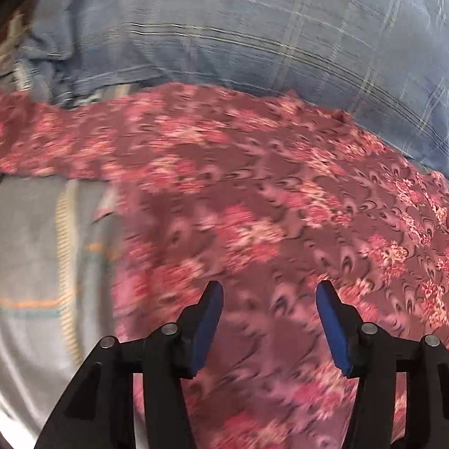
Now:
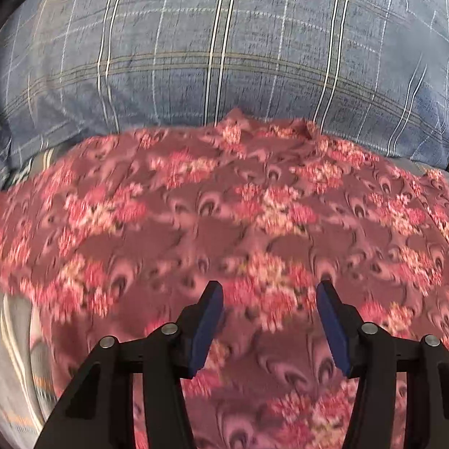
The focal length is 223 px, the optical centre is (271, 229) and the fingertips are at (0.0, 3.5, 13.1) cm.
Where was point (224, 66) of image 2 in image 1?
[292, 56]
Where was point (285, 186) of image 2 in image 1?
[325, 149]
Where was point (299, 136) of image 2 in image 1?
[337, 120]
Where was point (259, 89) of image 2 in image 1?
[313, 80]
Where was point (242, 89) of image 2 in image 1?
[301, 77]
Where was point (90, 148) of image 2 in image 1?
[174, 89]
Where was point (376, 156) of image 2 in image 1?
[392, 149]
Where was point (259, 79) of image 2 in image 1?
[315, 73]
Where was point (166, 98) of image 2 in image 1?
[242, 69]
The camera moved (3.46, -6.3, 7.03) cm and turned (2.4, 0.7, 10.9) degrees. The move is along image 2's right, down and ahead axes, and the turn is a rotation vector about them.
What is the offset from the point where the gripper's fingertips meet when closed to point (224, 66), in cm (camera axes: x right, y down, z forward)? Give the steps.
Match in image 1: (292, 56)
Lens distortion: too large to triangulate
Depth by eye ≈ 21.9 cm
Right of the camera ≈ -5.9 cm
Down from the camera ≈ -20.4 cm
From the fingertips = (right, down, depth) - fingertips = (-5.9, -20.4, 21.9) - (0.0, 3.5, 13.1) = (-5.9, -23.9, 8.8) cm
Between the fingers? no
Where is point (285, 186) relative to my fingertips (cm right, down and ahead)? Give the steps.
Match in image 1: (325, 149)
Lens distortion: too large to triangulate
Depth by eye ≈ 20.4 cm
Right of the camera = (x - centre x) * depth / focal length = (285 - 271) * 20.4 / 223 = 1.3 cm
Down from the camera = (y - centre y) * depth / focal length = (186 - 229) * 20.4 / 223 = -3.9 cm
From the fingertips = (right, down, depth) - fingertips = (1.3, -3.9, 20.4) - (0.0, 3.5, 13.1) = (1.3, -7.4, 7.3) cm
Between the fingers? no
